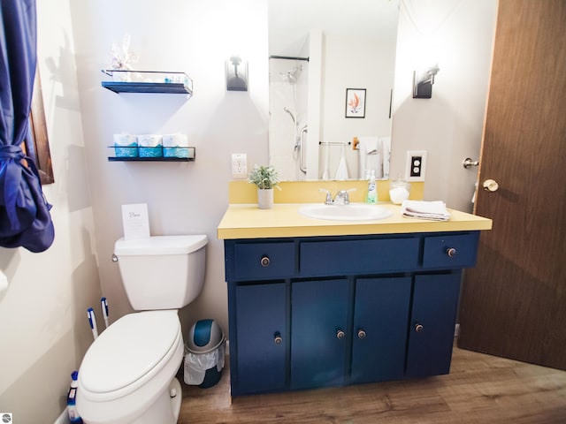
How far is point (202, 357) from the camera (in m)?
1.403
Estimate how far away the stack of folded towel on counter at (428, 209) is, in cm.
122.2
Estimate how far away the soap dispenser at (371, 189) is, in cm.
154.2
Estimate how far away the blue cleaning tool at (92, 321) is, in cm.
124.9
